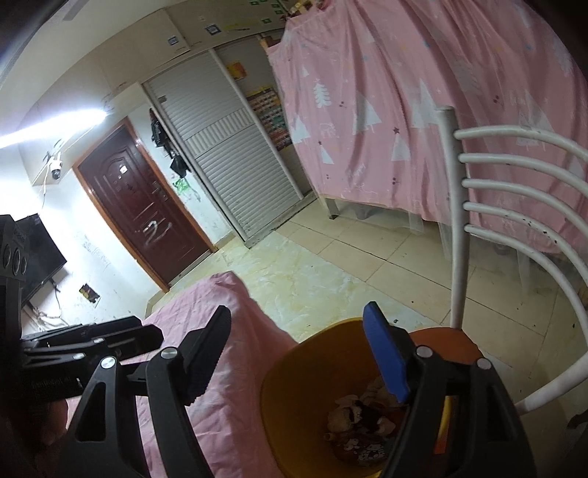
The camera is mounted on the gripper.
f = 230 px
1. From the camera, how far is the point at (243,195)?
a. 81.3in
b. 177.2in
a
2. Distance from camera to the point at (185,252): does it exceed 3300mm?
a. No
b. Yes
a
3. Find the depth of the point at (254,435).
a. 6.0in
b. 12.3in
a
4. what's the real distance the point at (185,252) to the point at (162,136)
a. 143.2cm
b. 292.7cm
a
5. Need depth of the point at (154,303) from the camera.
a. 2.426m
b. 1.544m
a
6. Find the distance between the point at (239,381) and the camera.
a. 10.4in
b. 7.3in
b
